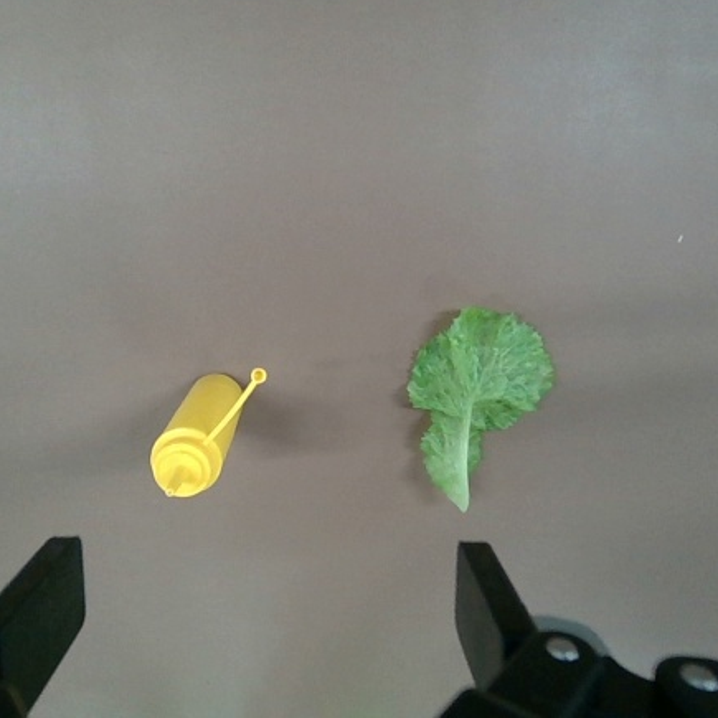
### How far in the gripper's pointing direction does the lettuce lie beyond the fingertips in mm? Tell me briefly.
Approx. 372 mm.

### By how much, and which way, is the lettuce off to the side of the gripper in mm? Tell me briefly.
Approximately 151 mm to the right.

